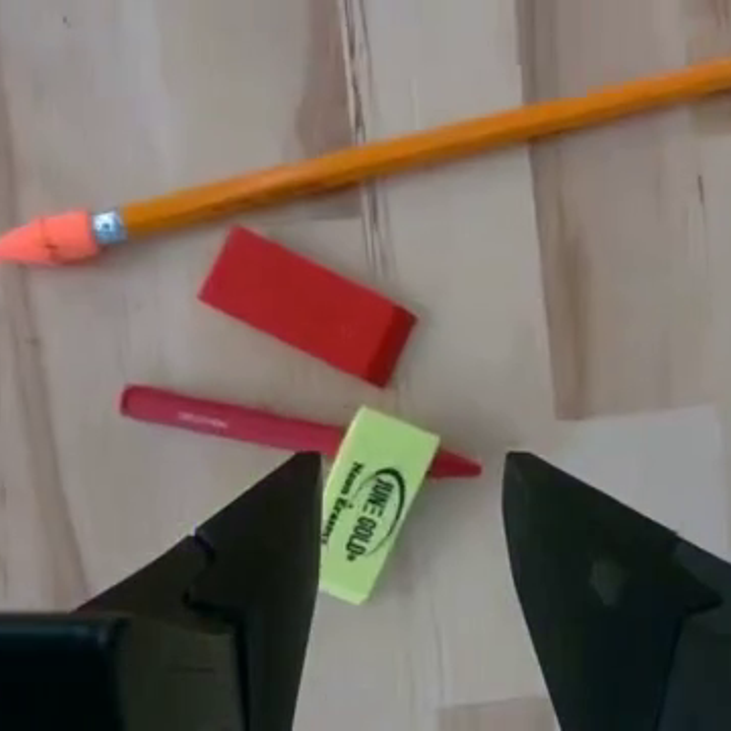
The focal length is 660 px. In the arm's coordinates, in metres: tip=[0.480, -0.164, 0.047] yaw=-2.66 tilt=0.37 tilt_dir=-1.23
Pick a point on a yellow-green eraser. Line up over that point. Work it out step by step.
Yellow-green eraser: at (374, 533)
Where the gripper would land: (399, 457)
Offset right in the image ≈ -0.005 m
Offset up in the image ≈ -0.018 m
Image right, in the arm's axes = (cos(yaw), sin(yaw)) = (cos(-2.66), sin(-2.66)) = (-0.886, -0.463)
Image up, in the arm's axes = (-sin(yaw), cos(yaw)) = (0.463, -0.886)
Move = offset right × image right + offset up × image up = -0.005 × (-0.886, -0.463) + (-0.018) × (0.463, -0.886) = (-0.004, 0.018) m
Target = tip + move = (0.480, -0.164) + (-0.004, 0.018) = (0.476, -0.146) m
Distance to move = √((-0.004)² + 0.018²) = 0.018 m
Lined up already (within 0.02 m)? 0.018 < 0.02, so yes
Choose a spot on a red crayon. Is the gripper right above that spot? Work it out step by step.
Red crayon: at (218, 421)
Where the gripper would land: (399, 457)
Offset right in the image ≈ -0.043 m
Offset up in the image ≈ 0.009 m
Image right, in the arm's axes = (cos(yaw), sin(yaw)) = (cos(-2.66), sin(-2.66)) = (-0.886, -0.463)
Image up, in the arm's axes = (-sin(yaw), cos(yaw)) = (0.463, -0.886)
Move = offset right × image right + offset up × image up = -0.043 × (-0.886, -0.463) + 0.009 × (0.463, -0.886) = (0.042, 0.012) m
Target = tip + move = (0.480, -0.164) + (0.042, 0.012) = (0.522, -0.152) m
Distance to move = √(0.042² + 0.012²) = 0.044 m
Lined up (within 0.02 m)? 0.044 ≥ 0.02, so no
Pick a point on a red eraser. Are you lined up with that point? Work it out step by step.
Red eraser: at (305, 305)
Where the gripper would land: (399, 457)
Offset right in the image ≈ -0.021 m
Offset up in the image ≈ 0.036 m
Image right, in the arm's axes = (cos(yaw), sin(yaw)) = (cos(-2.66), sin(-2.66)) = (-0.886, -0.463)
Image up, in the arm's axes = (-sin(yaw), cos(yaw)) = (0.463, -0.886)
Move = offset right × image right + offset up × image up = -0.021 × (-0.886, -0.463) + 0.036 × (0.463, -0.886) = (0.035, -0.022) m
Target = tip + move = (0.480, -0.164) + (0.035, -0.022) = (0.515, -0.186) m
Distance to move = √(0.035² + (-0.022)²) = 0.041 m
Lined up (within 0.02 m)? 0.041 ≥ 0.02, so no
